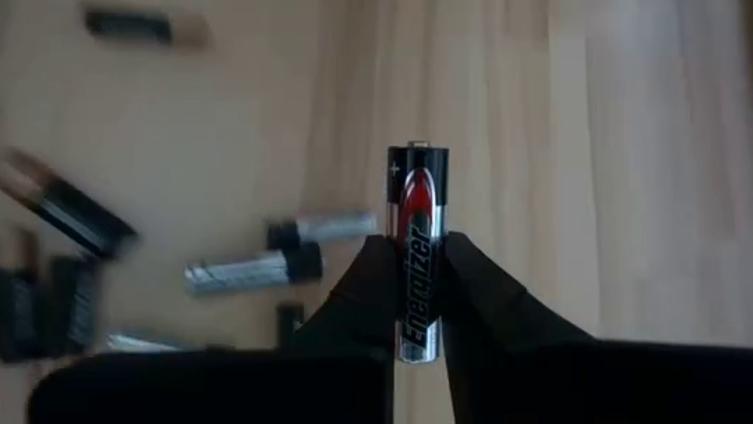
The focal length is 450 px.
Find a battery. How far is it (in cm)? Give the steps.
Pixel: (417, 161)
Opposite edges: (413, 363), (418, 142)
Size in the image = sqrt((418 - 413)^2 + (363 - 142)^2) = 221 px
Physical size: about 4.8 cm
Distance from the camera = focal length * physical size / size in the image = 450 * 4.8 / 221 = 9.8 cm
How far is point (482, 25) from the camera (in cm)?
21.6
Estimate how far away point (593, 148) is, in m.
0.222
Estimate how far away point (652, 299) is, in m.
0.218
